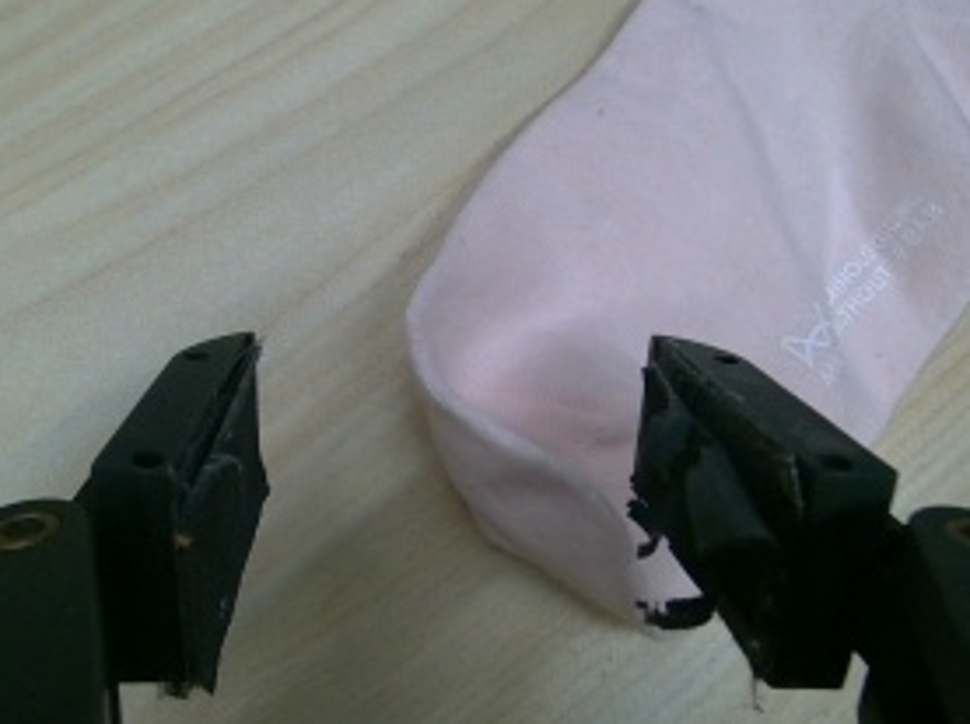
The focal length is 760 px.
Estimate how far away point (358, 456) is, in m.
0.12
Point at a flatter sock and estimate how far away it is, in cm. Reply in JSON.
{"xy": [758, 201], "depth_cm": 14.2}
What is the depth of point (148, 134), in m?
0.14
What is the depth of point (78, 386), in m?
0.12
